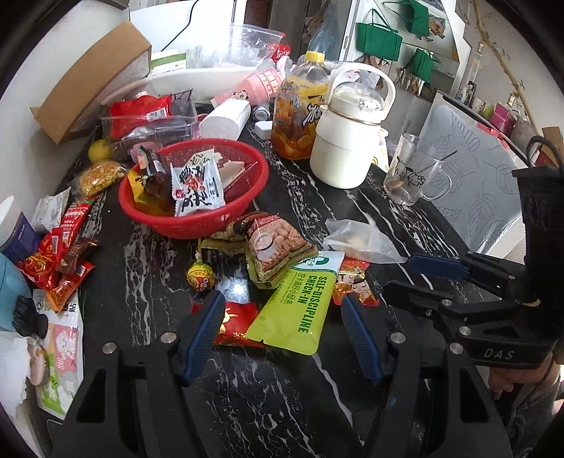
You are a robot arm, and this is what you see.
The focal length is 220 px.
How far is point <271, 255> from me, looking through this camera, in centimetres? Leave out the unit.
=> 17.9
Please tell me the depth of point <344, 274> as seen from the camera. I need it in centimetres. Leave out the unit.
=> 20.3
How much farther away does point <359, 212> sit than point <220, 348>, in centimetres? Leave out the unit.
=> 14.0
